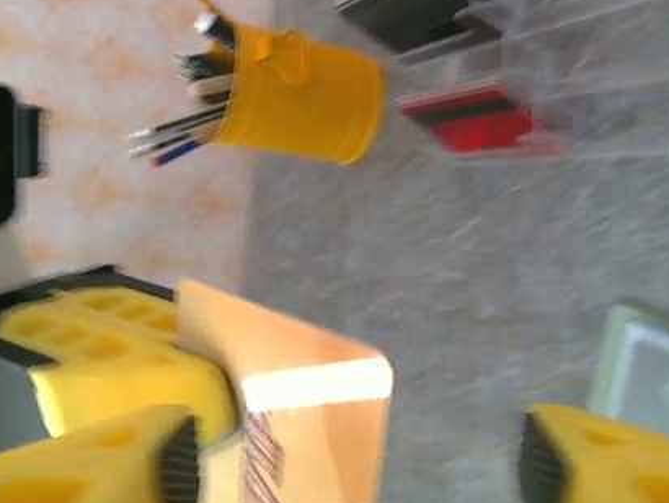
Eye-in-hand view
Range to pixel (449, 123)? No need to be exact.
0.34m
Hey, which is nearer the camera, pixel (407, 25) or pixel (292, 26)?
pixel (407, 25)
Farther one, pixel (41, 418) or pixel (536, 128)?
pixel (536, 128)
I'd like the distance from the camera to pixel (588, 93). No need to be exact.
0.30m
